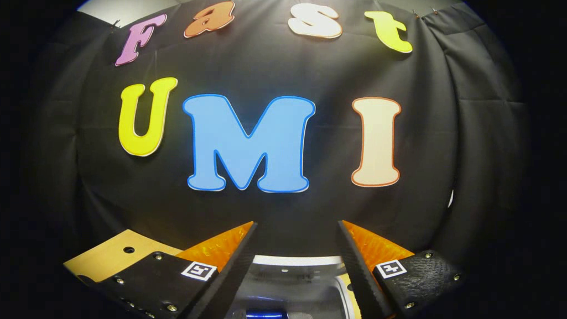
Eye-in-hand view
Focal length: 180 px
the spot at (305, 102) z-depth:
43.1 cm.
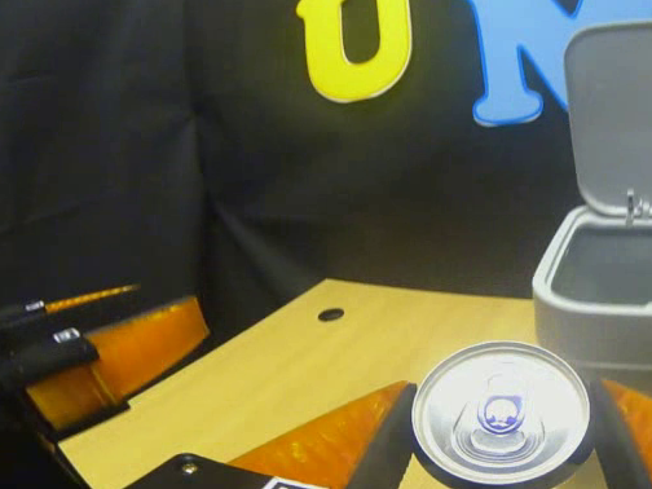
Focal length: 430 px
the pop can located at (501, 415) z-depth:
11.5 cm.
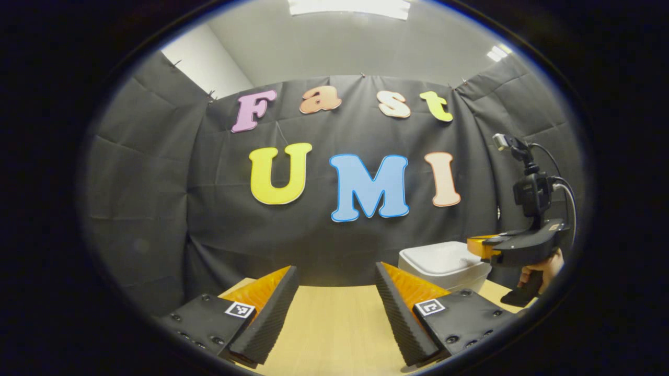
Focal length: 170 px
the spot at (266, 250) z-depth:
76.6 cm.
